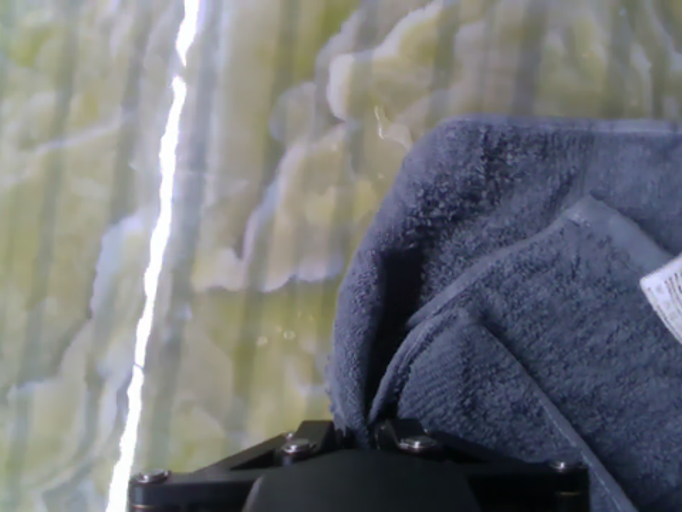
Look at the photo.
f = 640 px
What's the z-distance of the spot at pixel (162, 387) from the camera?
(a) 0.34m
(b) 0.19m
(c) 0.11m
(a)
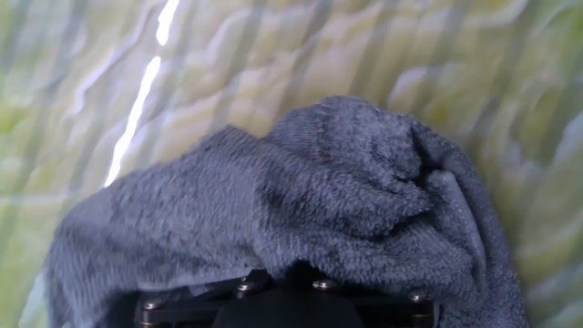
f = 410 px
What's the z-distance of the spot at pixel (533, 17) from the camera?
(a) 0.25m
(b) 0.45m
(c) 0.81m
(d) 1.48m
(a)
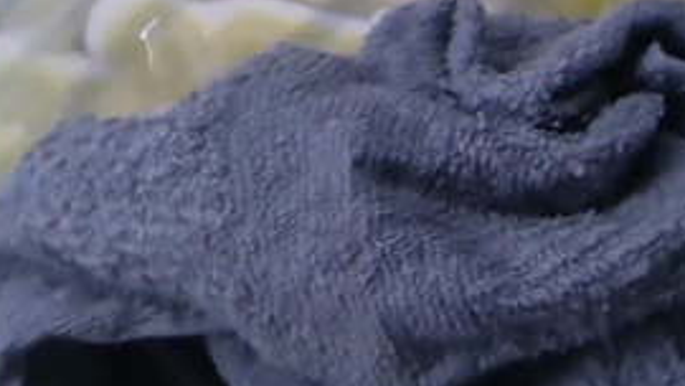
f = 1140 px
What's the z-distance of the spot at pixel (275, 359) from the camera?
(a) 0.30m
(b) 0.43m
(a)
